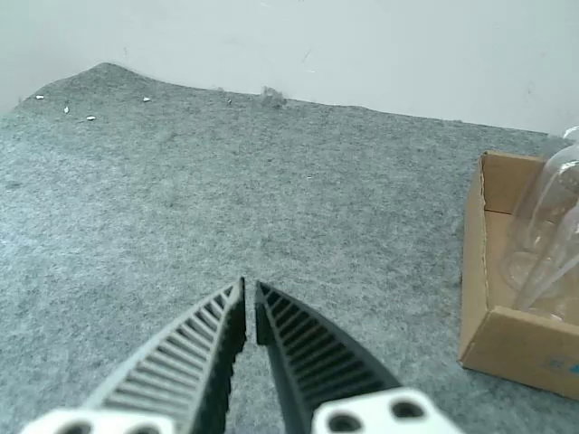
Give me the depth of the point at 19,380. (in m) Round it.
0.22
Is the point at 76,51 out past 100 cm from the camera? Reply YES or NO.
NO
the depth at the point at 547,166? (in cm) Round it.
22
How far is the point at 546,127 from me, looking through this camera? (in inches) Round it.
17
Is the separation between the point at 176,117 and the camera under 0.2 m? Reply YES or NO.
NO
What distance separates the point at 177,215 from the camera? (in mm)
303
